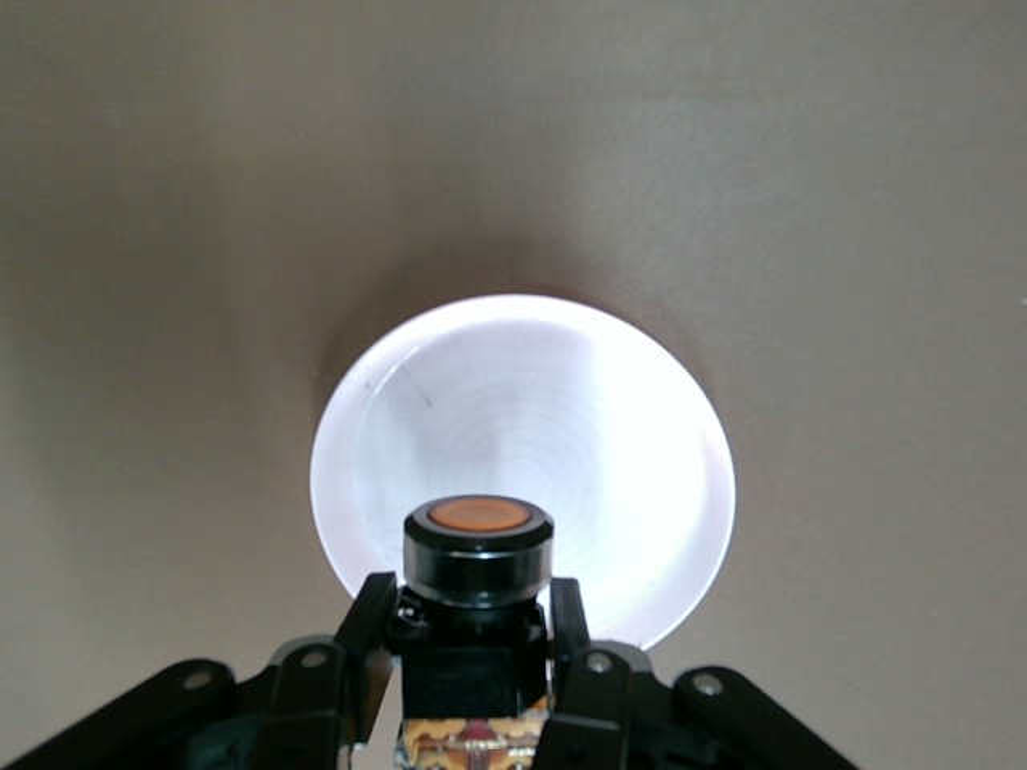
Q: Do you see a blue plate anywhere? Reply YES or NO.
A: NO
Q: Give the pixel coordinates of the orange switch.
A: x=477, y=562
